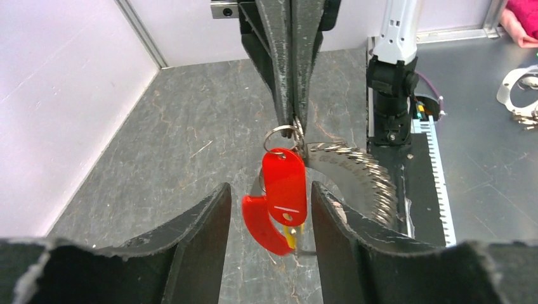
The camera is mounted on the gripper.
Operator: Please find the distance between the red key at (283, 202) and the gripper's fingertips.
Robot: 1.2 centimetres
